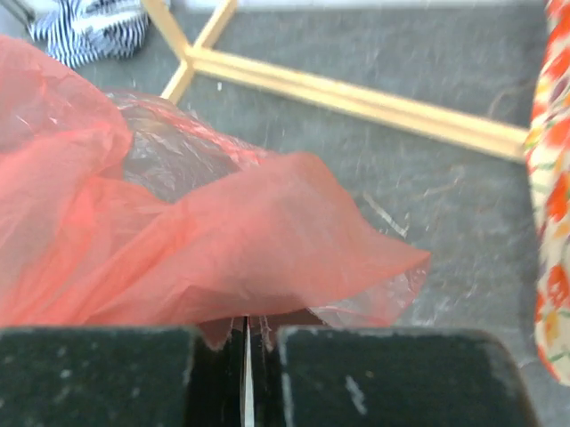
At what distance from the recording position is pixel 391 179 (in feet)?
1.53

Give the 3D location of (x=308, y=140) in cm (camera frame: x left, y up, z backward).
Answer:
(-3.0, 9.5, -50.9)

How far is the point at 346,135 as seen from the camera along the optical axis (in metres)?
0.50

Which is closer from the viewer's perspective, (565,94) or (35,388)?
(35,388)

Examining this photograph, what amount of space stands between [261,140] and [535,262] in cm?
34.2

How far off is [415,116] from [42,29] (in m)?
0.71

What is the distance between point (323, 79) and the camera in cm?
53.6

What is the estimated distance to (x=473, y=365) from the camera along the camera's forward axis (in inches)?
1.27

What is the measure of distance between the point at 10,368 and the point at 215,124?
21.55 inches

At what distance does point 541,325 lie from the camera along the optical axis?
13.58 inches

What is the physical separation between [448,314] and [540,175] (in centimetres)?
16.0

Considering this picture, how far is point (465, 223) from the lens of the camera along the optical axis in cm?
43.3

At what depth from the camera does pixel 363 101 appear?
47.0cm

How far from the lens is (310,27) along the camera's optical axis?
574 mm

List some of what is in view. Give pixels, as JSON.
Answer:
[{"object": "trash bag", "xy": [144, 231]}]

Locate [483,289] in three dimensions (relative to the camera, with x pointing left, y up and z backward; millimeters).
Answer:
(-200, -78, -407)

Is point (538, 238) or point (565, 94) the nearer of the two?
point (565, 94)

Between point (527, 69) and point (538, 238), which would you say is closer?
point (538, 238)
